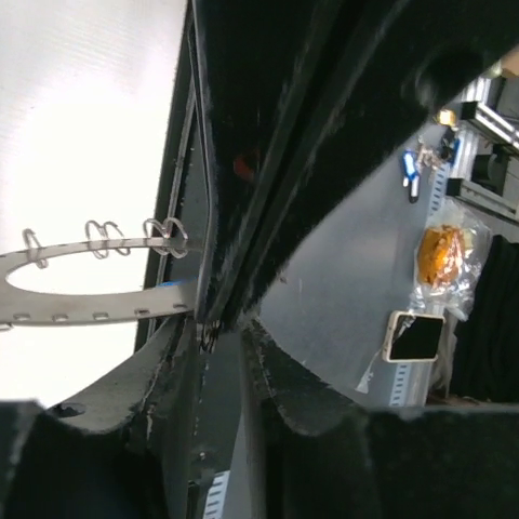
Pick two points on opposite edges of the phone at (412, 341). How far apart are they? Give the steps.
True size ≈ 8.2 cm
Edges: (410, 362), (416, 313)
Apparent size = sqrt((416 - 410)^2 + (362 - 313)^2) = 49 px
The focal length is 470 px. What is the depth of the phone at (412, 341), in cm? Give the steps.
Distance from the camera = focal length * true size / apparent size = 470 * 8.2 / 49 = 78.7 cm
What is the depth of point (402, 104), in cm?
6.9
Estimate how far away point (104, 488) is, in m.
0.053
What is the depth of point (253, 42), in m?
0.067
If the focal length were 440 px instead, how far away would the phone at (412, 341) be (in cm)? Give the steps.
Distance from the camera = focal length * true size / apparent size = 440 * 8.2 / 49 = 73.6 cm
